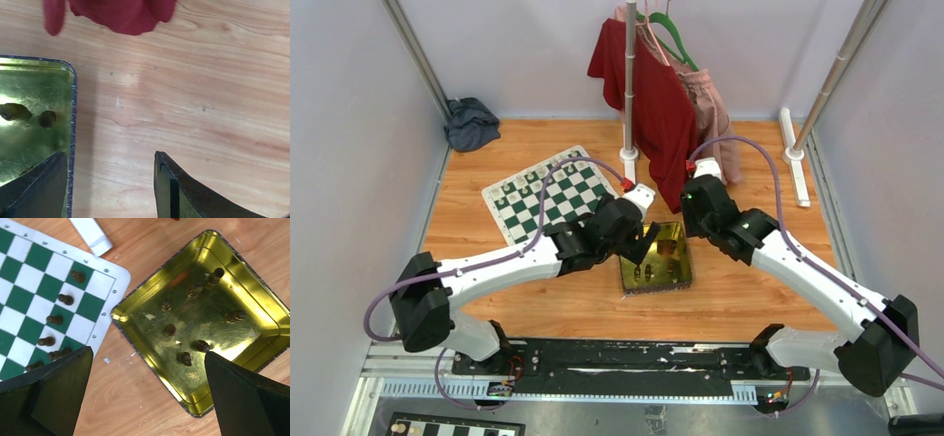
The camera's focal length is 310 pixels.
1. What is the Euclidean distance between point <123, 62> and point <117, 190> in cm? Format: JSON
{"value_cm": 13.0}
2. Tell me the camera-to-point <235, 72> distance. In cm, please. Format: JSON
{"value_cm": 33.7}
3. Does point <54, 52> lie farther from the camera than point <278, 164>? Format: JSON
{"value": false}
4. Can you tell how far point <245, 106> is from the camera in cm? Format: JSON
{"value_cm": 34.0}
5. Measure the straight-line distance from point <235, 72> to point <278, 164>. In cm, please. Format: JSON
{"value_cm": 11.1}
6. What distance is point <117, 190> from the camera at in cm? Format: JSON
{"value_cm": 31.1}
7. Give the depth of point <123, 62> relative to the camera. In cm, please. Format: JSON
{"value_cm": 31.2}
